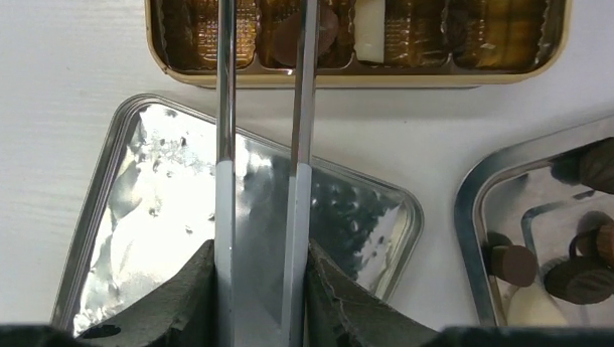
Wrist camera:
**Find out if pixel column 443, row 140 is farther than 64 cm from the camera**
no

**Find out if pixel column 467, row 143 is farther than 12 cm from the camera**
yes

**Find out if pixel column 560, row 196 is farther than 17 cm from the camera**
yes

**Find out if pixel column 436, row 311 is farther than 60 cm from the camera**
no

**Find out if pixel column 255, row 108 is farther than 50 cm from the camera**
no

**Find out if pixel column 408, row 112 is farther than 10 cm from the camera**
yes

